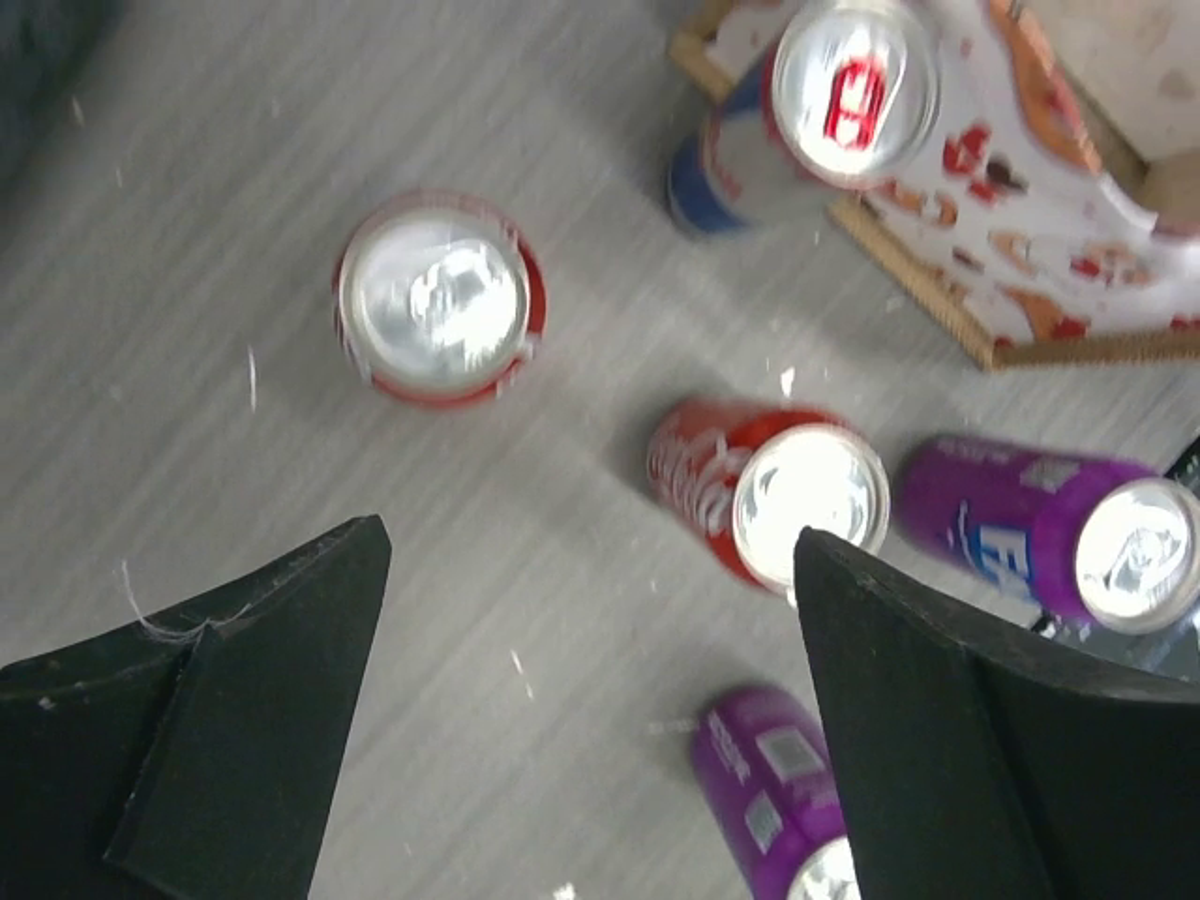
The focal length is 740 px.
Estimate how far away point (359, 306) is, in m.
0.210
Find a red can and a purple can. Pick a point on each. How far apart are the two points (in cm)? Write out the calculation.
Red can: at (756, 473), depth ≈ 23.4 cm
Purple can: at (1084, 535), depth ≈ 25.4 cm
Gap across the image ≈ 12.2 cm
Depth gap = 25.4 - 23.4 = 2.0 cm
Total distance = √(gap across the image² + depth gap²) = √(12.2² + 2.0²) = 12.4 cm
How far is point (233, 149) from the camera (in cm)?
30.3
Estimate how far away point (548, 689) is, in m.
0.354
